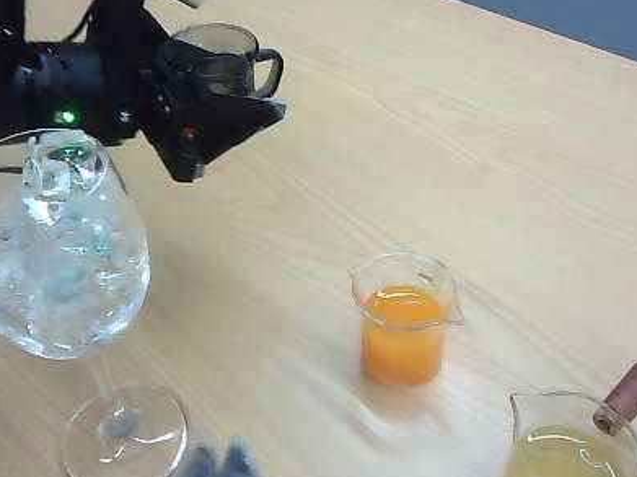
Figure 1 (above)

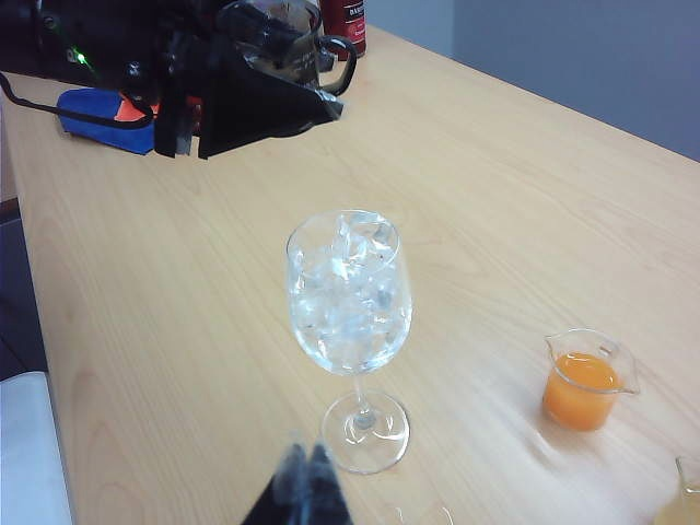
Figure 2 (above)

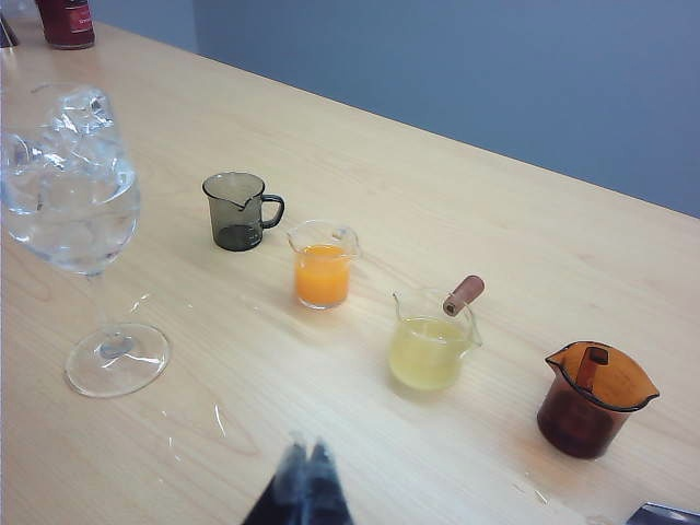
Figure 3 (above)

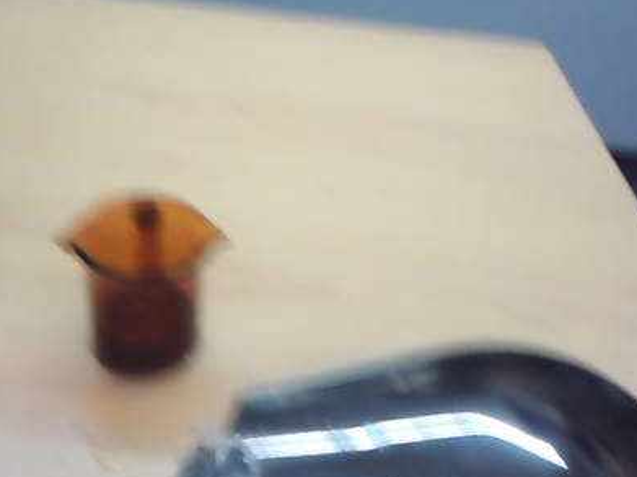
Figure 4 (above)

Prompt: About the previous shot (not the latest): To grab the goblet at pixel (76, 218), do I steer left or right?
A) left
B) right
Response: A

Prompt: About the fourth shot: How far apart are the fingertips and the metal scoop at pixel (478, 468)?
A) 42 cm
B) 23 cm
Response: B

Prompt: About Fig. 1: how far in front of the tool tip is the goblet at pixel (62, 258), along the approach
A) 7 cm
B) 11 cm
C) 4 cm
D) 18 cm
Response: D

